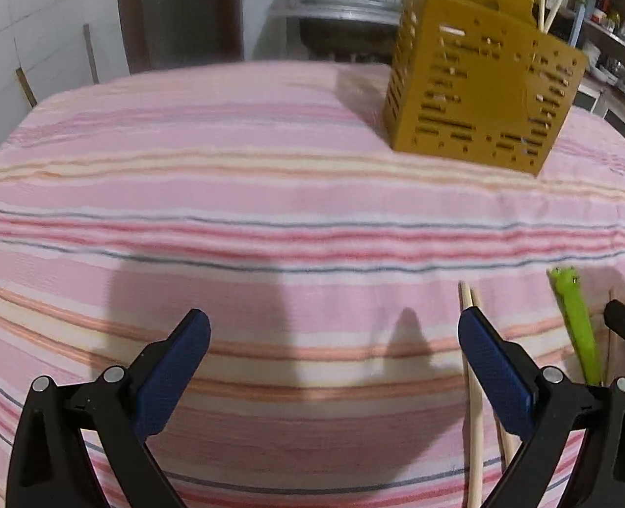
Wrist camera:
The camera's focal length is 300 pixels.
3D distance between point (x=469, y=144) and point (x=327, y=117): 12.3 cm
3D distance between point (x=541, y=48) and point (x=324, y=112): 19.5 cm
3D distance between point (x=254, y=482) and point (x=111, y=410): 7.1 cm
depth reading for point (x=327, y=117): 24.3 cm
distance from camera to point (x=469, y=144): 21.0 cm
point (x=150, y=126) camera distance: 23.2 cm
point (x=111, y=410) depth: 5.4 cm
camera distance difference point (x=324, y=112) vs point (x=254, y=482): 15.4 cm
